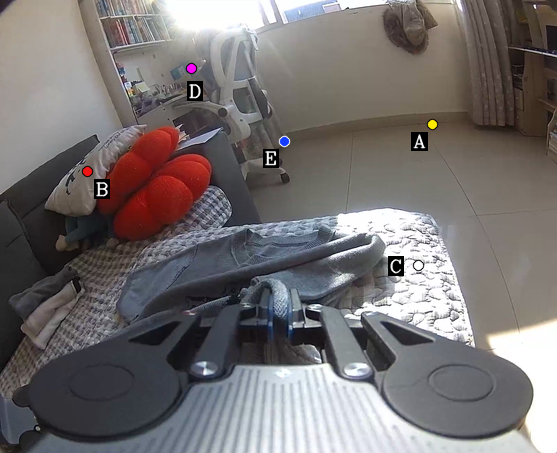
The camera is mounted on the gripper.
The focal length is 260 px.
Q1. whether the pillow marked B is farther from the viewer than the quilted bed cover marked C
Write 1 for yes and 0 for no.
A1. 1

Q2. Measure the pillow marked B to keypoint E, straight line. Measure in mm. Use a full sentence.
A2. A string stretched from the pillow marked B to keypoint E would measure 1749mm.

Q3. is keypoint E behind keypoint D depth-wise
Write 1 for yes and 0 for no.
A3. 1

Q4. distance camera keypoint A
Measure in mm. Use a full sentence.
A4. Seen from the camera, keypoint A lies at a depth of 1750mm.

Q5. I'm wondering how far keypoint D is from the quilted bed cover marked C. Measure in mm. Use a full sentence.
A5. As the crow flies, the quilted bed cover marked C to keypoint D is 2134mm.

